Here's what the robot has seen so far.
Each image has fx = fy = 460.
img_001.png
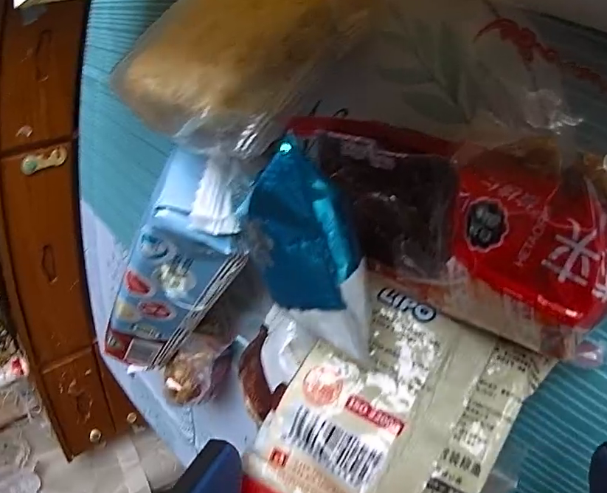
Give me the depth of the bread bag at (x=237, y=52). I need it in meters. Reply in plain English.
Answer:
The bread bag at (x=237, y=52) lies at roughly 0.118 m from the camera.
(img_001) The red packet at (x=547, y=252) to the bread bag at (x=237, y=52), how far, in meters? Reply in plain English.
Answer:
The red packet at (x=547, y=252) and the bread bag at (x=237, y=52) are 0.095 m apart.
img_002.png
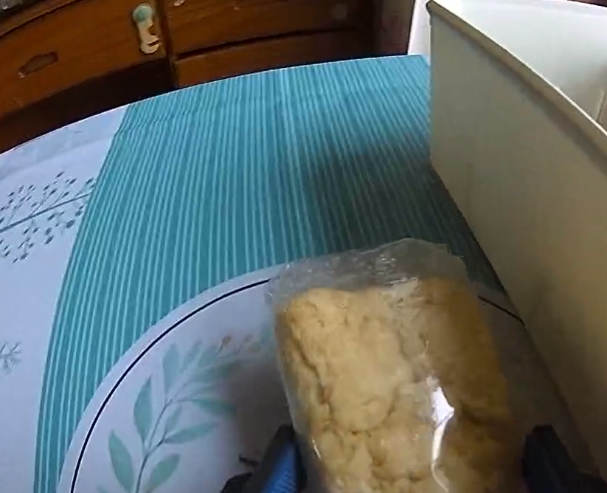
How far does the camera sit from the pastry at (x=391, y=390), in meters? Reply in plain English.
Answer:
The pastry at (x=391, y=390) lies at roughly 0.106 m from the camera.
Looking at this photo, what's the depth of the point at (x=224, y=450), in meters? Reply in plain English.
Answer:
Looking through the camera, the point at (x=224, y=450) is about 0.135 m away.
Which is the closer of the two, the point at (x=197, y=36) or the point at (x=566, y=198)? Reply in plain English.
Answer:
Depth-wise, of the point at (x=197, y=36) and the point at (x=566, y=198), the nearer is the point at (x=566, y=198).
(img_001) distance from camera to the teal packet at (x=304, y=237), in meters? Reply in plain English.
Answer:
From the look of it, the teal packet at (x=304, y=237) is 0.095 m from the camera.
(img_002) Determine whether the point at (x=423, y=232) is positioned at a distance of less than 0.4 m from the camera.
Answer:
yep
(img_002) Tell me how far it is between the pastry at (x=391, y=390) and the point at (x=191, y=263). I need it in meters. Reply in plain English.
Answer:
The actual distance between the pastry at (x=391, y=390) and the point at (x=191, y=263) is close to 0.118 m.
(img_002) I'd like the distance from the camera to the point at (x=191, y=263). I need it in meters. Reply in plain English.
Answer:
The picture puts the point at (x=191, y=263) at a depth of 0.195 m.
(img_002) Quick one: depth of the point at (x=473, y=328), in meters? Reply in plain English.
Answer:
Looking through the camera, the point at (x=473, y=328) is about 0.114 m away.
